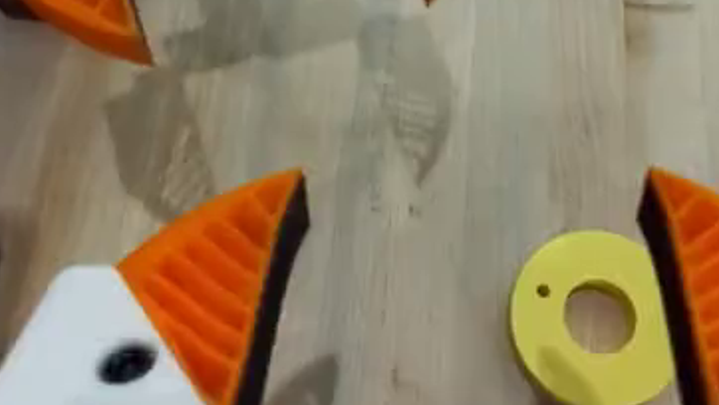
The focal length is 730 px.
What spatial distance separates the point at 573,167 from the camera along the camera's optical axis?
1.282 feet

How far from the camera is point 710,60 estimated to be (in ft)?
1.360

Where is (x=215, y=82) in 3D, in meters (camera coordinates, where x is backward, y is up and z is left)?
(-0.415, 0.067, 0.079)

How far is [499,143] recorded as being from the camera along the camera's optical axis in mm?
397

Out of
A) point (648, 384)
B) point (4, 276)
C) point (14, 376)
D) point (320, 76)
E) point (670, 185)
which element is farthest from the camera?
point (320, 76)

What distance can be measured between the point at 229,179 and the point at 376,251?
3.40 inches

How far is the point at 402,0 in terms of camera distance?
0.432 m

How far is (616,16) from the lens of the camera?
1.399ft

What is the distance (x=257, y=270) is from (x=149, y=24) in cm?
31.6

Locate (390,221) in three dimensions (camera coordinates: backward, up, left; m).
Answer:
(-0.382, -0.010, -0.017)

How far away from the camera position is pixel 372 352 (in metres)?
0.358

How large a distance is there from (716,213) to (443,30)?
0.291 m

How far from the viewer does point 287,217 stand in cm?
17.1

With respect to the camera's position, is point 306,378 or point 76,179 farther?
point 76,179

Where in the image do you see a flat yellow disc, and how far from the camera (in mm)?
[590,316], 358 mm

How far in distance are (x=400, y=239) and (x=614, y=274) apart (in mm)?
110

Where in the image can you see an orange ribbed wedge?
[223, 300]

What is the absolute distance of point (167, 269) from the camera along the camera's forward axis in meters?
0.148

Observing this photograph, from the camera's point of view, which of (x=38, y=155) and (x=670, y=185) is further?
(x=38, y=155)
